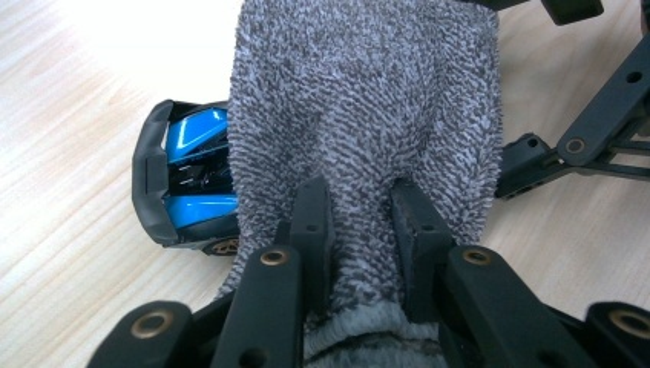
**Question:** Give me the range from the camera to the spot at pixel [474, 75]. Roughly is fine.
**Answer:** about 0.11 m

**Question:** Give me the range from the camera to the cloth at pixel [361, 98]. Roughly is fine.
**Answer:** about 0.10 m

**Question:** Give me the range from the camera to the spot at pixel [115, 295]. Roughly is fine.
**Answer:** about 0.14 m

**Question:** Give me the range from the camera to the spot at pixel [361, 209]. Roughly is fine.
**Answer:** about 0.09 m

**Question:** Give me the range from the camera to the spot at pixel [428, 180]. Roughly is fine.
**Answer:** about 0.10 m

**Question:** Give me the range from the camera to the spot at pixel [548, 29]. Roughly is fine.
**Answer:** about 0.18 m

